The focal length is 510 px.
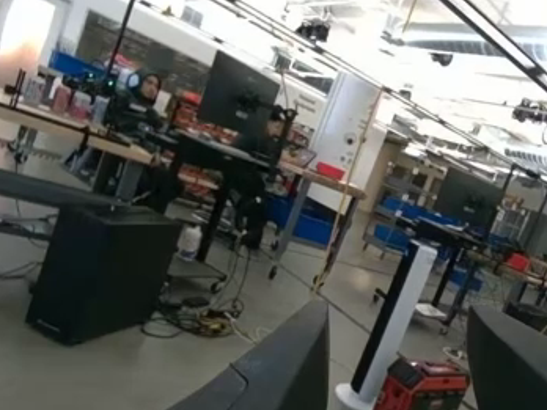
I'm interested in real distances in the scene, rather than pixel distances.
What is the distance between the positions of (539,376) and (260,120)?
3.080 m

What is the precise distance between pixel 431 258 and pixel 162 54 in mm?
3313

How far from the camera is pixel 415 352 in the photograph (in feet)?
9.475

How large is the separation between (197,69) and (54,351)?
10.660 feet

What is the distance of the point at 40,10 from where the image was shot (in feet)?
12.859

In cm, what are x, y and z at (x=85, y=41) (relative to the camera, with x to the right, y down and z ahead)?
(-136.3, -120.5, 409.6)

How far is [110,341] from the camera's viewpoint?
7.057 ft

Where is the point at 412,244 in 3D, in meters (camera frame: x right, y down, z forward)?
(0.620, 0.174, 2.196)

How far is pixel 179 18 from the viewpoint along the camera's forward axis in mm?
4608

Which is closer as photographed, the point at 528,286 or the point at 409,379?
the point at 409,379

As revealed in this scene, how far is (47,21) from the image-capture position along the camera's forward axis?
155.48 inches

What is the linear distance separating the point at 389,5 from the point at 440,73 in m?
0.883

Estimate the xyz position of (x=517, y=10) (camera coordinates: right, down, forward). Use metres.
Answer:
(1.821, -1.462, 3.633)

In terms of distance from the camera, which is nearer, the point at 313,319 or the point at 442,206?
the point at 313,319

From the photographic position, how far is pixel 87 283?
203.0 cm

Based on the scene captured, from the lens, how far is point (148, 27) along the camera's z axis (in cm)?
455.9

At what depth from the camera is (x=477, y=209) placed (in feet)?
11.101

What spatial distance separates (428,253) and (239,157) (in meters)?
1.266

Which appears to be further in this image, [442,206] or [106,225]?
[442,206]

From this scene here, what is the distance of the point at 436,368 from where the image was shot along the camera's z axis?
6.321 ft

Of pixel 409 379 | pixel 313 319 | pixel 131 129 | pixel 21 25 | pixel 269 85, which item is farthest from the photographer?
pixel 21 25

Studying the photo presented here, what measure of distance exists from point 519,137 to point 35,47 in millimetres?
4039

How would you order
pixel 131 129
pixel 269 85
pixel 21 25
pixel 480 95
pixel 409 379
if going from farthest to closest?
1. pixel 480 95
2. pixel 21 25
3. pixel 269 85
4. pixel 131 129
5. pixel 409 379
